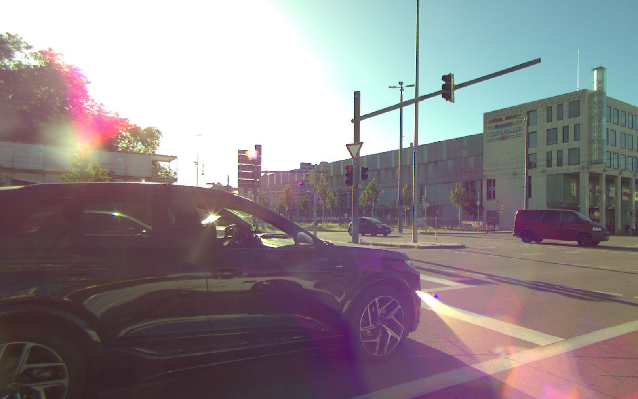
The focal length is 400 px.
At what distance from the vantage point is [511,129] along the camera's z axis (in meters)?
68.3

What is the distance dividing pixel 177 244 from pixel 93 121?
55.8 m

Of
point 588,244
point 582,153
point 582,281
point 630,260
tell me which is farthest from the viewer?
point 582,153

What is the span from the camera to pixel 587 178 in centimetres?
6567

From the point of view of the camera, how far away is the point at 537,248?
16.9 meters

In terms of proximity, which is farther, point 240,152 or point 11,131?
point 11,131

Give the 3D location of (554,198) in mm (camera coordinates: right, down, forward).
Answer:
(37559, -168, 61752)

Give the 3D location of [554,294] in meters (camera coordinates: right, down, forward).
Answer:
(4.33, 1.67, 7.09)

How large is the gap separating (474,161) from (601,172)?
20.4m

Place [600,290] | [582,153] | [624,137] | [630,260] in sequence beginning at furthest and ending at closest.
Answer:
1. [624,137]
2. [582,153]
3. [630,260]
4. [600,290]

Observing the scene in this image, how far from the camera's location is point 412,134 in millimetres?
19694

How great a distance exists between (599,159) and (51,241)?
70299 millimetres

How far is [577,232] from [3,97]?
57577 mm

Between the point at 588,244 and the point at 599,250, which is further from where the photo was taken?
the point at 588,244

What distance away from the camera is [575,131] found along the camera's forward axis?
59289mm

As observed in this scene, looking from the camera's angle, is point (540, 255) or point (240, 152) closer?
point (540, 255)

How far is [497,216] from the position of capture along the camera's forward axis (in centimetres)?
6981

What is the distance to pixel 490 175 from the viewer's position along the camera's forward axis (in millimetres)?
71709

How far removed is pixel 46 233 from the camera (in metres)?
2.70

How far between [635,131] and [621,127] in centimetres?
526

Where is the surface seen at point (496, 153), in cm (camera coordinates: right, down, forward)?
(3194, -805, 7049)

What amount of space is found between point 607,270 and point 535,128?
62.8m

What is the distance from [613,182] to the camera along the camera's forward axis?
6358 centimetres
